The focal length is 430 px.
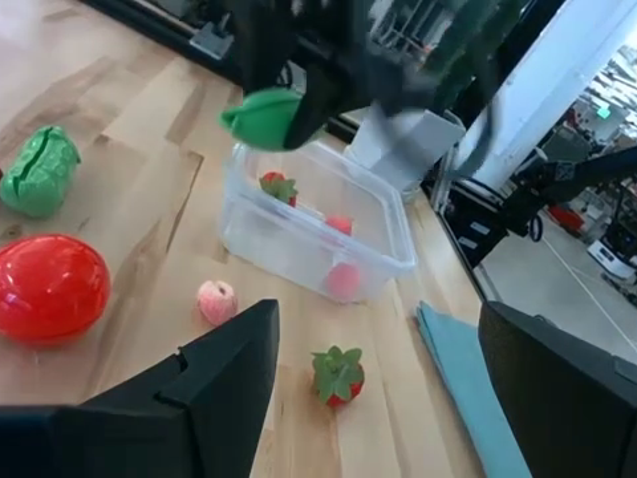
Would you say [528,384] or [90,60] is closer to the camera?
[528,384]

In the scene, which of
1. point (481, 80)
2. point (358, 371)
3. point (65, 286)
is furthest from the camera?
point (481, 80)

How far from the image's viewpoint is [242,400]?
3.09 inches

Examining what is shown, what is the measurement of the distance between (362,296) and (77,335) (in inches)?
8.85

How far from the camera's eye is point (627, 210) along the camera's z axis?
3797mm

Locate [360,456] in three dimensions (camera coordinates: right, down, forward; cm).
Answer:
(2.7, 13.7, 26.7)

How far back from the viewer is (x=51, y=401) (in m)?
0.205

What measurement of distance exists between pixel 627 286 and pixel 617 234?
491 mm

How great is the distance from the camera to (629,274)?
12.633 feet

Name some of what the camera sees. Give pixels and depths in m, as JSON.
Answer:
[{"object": "strawberry", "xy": [337, 373], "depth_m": 0.283}, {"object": "red ball", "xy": [41, 286], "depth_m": 0.201}]

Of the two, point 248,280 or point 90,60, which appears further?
point 90,60

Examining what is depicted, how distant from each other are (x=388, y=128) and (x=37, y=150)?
44.5 cm

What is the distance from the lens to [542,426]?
0.252 feet

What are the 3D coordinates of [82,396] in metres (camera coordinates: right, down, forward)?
(-0.114, 0.077, 0.214)

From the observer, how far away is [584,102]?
400.8 centimetres

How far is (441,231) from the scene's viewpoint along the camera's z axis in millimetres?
662

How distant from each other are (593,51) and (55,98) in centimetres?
379.5

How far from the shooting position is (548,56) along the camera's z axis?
10.472ft
